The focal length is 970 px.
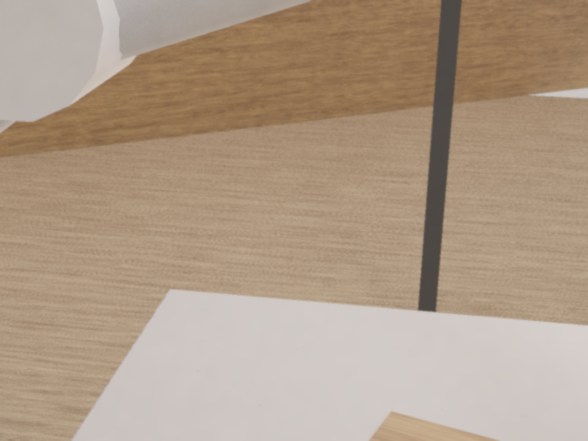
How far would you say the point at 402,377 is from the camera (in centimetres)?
59.7

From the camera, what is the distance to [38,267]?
8.484 feet

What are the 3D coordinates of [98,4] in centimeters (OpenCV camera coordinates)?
(-6.7, -7.3, 32.7)

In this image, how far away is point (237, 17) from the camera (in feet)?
1.19

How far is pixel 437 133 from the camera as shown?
2004 mm

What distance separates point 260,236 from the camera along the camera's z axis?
2.84m

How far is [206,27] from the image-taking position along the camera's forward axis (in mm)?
363

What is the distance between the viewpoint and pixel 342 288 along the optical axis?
2.51 metres

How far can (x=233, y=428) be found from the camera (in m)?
0.54

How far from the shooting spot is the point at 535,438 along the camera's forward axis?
53.7 cm

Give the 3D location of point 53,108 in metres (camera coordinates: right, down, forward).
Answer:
(-0.085, -0.040, 0.341)
